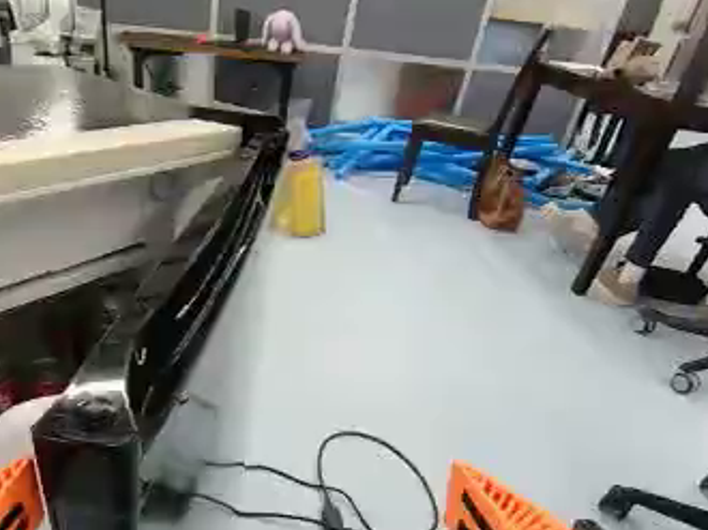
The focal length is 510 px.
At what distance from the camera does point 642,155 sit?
227.7 cm

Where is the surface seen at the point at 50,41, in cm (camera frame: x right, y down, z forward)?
(-155.0, -114.8, 259.2)

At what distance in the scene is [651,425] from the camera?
1.665 metres

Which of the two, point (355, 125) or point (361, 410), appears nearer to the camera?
point (361, 410)

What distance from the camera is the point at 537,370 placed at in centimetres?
182.5

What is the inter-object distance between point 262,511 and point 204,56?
3115 millimetres

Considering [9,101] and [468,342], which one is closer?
[9,101]

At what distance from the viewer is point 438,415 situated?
4.859 ft

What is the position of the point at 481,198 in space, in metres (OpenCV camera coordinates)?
(0.670, -0.337, 3.140)

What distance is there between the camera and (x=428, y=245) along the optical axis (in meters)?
2.679

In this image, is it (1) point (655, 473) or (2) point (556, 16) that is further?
(2) point (556, 16)

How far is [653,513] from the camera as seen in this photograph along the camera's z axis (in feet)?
4.327

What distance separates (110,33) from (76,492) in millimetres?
3507

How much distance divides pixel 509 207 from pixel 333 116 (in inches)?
58.05

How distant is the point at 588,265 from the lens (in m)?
2.432

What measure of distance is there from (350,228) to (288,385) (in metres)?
1.382

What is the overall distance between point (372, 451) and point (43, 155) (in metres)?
1.106

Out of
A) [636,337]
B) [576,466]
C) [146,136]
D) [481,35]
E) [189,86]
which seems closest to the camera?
[146,136]

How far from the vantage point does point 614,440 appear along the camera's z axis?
155.7cm

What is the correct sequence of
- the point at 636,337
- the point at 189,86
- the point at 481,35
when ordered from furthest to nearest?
the point at 481,35, the point at 189,86, the point at 636,337

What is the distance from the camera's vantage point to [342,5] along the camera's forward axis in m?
3.614

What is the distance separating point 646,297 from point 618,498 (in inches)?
54.92

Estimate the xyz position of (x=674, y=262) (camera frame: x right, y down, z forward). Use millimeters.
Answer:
(1511, 24, 2872)
